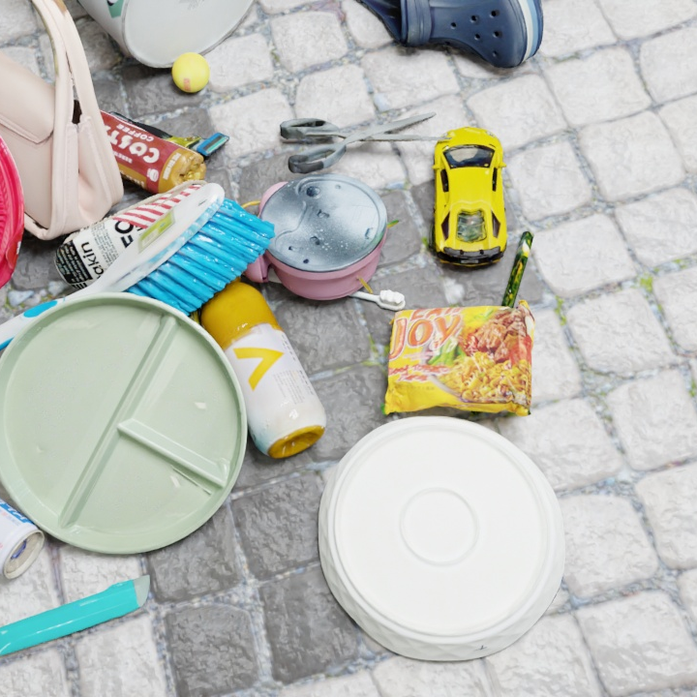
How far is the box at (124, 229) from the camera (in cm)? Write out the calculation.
Edge pixels: (75, 288), (199, 180)
Physical size across the view ~ 15.4 cm
Apparent size = sqrt((199 - 75)**2 + (288 - 180)**2) = 164 px
Focal length ~ 890 px
Depth = focal length * physical size / apparent size = 890 * 15.4 / 164 = 83.6 cm
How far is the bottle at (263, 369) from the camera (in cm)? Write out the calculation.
Edge pixels: (222, 290), (302, 451)
Physical size across the view ~ 16.3 cm
Apparent size = sqrt((302 - 222)**2 + (451 - 290)**2) = 180 px
Depth = focal length * physical size / apparent size = 890 * 16.3 / 180 = 80.6 cm
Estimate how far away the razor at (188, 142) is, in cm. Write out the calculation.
Edge pixels: (113, 115), (229, 138)
Physical size across the view ~ 12.3 cm
Apparent size = sqrt((229 - 113)**2 + (138 - 115)**2) = 118 px
Depth = focal length * physical size / apparent size = 890 * 12.3 / 118 = 92.8 cm
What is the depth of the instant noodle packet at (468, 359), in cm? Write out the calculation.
Edge pixels: (387, 358), (532, 358)
Physical size across the view ~ 12.6 cm
Apparent size = 532 - 387 = 145 px
Depth = focal length * physical size / apparent size = 890 * 12.6 / 145 = 77.3 cm
